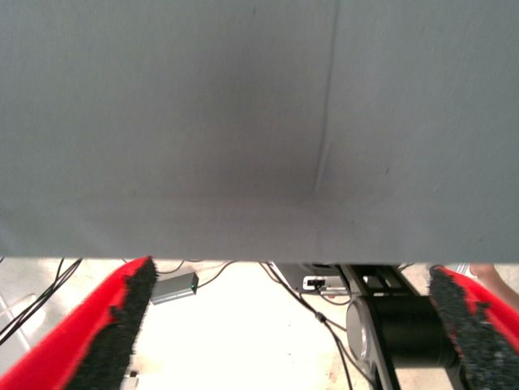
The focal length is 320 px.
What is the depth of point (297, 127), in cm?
19.8
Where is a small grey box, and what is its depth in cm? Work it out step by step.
Pixel: (181, 286)
Endpoints: (171, 277), (177, 298)
Span in pixels = √((177 - 171)² + (298 - 277)²) = 22 px
Physical span ≈ 10.4 cm
Depth = focal length × physical span / span in pixels = 320 × 10.4 / 22 = 151.3 cm
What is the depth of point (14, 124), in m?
0.19
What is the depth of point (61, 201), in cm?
22.2
